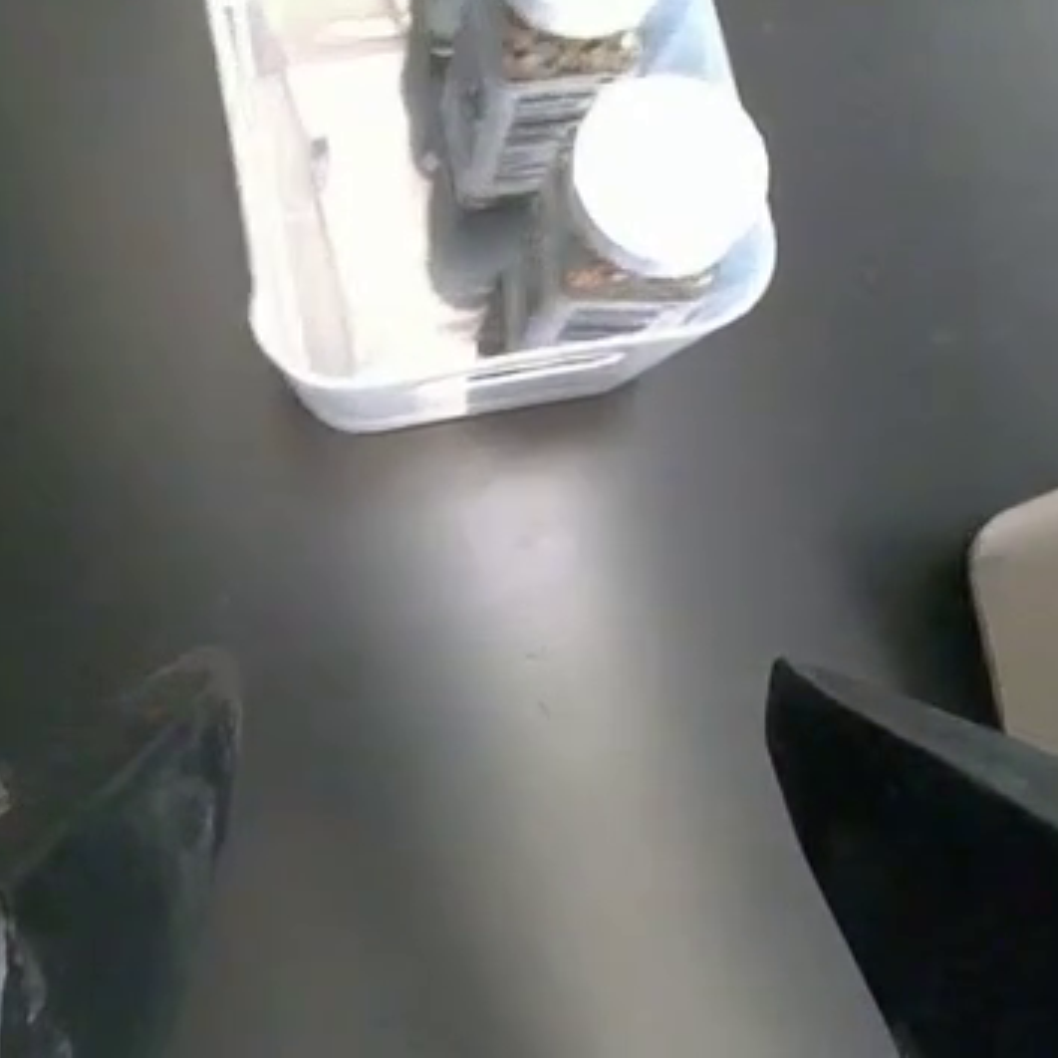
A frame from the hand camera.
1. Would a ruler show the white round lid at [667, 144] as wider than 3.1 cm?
yes
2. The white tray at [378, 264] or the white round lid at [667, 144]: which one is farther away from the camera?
Of the white tray at [378, 264] and the white round lid at [667, 144], the more remote from the camera is the white tray.
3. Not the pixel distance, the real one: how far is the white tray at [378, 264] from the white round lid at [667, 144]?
A straight line from the white tray at [378, 264] to the white round lid at [667, 144] would be 131 mm long.
